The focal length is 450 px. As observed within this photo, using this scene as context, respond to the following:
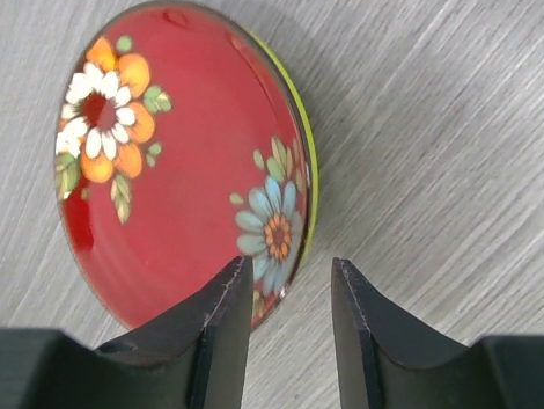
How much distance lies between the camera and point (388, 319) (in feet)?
0.297

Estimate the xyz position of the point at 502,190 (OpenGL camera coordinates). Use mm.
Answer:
(95, 6, -182)

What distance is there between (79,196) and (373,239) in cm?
15.7

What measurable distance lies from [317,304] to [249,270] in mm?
103

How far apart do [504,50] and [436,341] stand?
14.4 centimetres

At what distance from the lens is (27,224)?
13.07 inches

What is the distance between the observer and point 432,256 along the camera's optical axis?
0.199 metres

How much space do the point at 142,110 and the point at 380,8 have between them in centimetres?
11.9

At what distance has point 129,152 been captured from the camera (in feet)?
0.759

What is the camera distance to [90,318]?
0.313 metres

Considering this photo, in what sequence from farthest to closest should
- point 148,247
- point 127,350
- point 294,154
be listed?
point 148,247
point 294,154
point 127,350

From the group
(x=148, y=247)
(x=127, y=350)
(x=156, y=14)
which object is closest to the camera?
(x=127, y=350)

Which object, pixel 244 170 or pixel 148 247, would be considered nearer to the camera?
pixel 244 170

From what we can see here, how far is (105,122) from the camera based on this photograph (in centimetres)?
23.4

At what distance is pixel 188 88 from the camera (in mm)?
206

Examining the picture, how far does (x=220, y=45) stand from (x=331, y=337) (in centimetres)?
14.7

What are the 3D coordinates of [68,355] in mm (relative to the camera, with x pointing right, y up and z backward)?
(-17, -13, -38)

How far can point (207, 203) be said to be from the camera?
212 mm

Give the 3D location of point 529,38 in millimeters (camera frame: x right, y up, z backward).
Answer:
(100, 64, -171)

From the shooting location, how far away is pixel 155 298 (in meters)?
0.232

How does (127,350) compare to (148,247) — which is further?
(148,247)

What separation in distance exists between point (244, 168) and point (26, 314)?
24.9cm

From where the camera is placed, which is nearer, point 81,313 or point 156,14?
point 156,14
